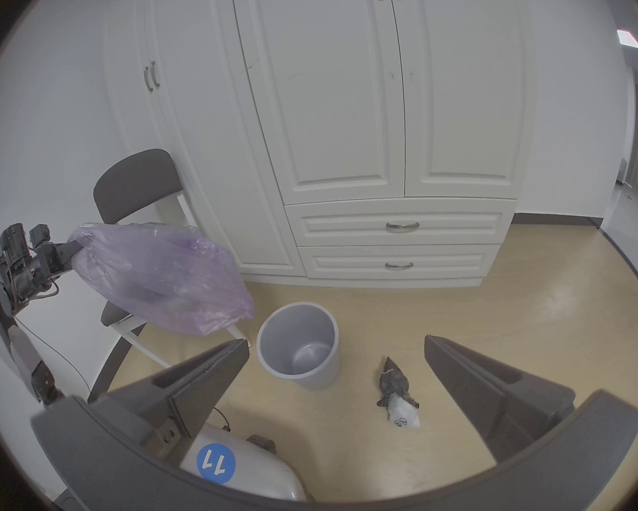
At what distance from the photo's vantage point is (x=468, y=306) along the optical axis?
655 millimetres

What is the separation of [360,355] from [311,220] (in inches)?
20.23

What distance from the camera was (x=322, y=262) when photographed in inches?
31.40

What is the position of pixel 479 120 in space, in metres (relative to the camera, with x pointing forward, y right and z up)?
(0.324, 0.410, 0.344)

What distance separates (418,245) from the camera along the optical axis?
0.63m

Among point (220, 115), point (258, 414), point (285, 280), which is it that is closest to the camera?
point (220, 115)

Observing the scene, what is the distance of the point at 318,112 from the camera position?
0.43 meters

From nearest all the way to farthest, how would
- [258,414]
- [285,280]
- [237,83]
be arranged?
1. [237,83]
2. [258,414]
3. [285,280]

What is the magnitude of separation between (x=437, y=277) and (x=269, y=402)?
0.80 metres

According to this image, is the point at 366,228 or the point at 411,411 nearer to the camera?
the point at 411,411

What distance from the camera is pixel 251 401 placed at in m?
0.57

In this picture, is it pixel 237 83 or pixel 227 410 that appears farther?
pixel 227 410

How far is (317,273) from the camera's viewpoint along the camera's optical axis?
0.85 meters

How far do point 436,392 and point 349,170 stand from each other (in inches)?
29.23

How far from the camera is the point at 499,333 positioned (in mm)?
526

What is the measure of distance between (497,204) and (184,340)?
1421mm

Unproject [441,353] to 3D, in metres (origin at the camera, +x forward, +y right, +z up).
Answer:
(0.073, 0.056, -0.046)

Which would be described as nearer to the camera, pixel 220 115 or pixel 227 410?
pixel 220 115

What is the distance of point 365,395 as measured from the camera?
1.739 ft

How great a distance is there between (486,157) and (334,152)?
43.8 cm

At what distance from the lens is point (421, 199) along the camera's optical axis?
1.688 ft

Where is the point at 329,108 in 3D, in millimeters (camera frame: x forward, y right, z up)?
(413, 22, 378)

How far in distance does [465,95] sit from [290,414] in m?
1.05
